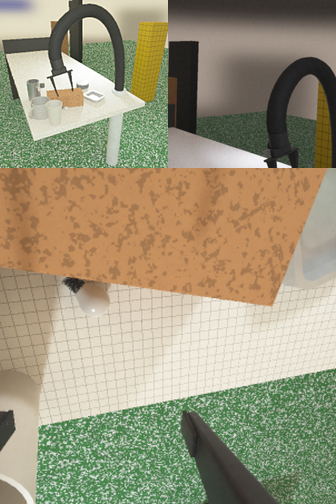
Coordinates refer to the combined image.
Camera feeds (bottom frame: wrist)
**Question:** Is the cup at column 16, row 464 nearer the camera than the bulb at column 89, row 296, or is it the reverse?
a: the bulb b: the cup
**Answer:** b: the cup

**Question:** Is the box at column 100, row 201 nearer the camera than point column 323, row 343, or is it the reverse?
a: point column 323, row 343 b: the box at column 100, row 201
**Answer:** b: the box at column 100, row 201

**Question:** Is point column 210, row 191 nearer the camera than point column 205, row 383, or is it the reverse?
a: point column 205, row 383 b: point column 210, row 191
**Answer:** b: point column 210, row 191

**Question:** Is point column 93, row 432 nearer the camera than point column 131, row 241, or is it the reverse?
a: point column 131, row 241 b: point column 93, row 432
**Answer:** a: point column 131, row 241

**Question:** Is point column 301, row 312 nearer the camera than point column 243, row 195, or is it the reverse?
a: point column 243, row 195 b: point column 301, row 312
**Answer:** a: point column 243, row 195

